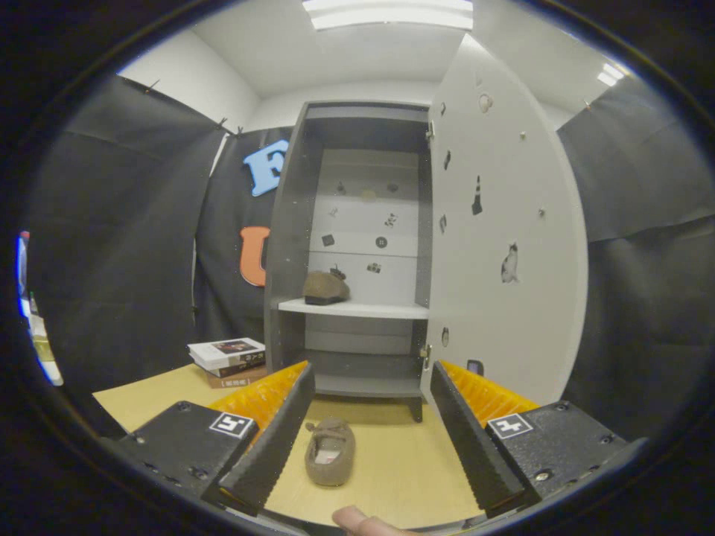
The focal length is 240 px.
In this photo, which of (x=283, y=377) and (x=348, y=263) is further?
(x=348, y=263)

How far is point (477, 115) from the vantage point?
10.35 inches

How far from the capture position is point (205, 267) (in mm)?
981

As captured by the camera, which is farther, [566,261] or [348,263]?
[348,263]

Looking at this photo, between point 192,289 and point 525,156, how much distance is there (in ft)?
4.158

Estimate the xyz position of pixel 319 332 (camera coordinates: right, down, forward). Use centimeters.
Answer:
(-12.4, 23.4, 74.6)

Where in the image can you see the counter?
(401, 461)

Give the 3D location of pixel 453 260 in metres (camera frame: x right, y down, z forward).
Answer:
(0.160, -0.016, 0.384)

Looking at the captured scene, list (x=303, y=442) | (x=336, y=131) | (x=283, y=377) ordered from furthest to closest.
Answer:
(x=336, y=131) → (x=303, y=442) → (x=283, y=377)

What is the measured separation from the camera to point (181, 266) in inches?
36.04

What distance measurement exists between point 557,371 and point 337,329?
26.56 inches

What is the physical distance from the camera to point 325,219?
790 millimetres

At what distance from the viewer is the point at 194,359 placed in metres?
0.599

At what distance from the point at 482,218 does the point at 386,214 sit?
0.523 m

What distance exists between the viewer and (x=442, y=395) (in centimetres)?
11.4

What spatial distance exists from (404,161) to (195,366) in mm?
1173

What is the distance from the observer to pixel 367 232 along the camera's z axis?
0.783 meters

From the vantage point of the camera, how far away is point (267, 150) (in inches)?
41.04

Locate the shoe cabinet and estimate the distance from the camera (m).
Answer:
(364,246), 0.778 m
